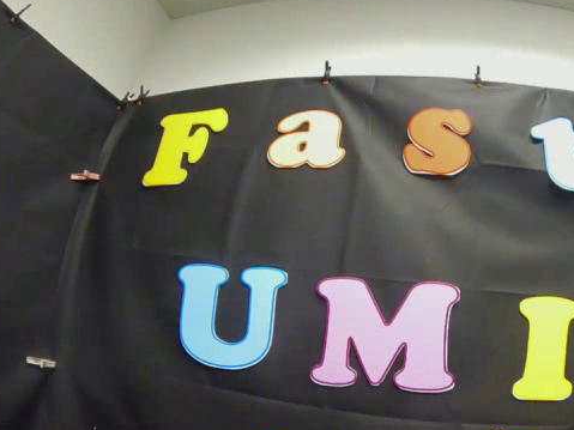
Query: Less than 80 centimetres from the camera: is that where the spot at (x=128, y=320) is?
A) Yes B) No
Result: B) No
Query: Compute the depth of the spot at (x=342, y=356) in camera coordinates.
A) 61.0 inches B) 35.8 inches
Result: B) 35.8 inches
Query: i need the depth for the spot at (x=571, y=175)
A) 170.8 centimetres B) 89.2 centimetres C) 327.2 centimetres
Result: B) 89.2 centimetres
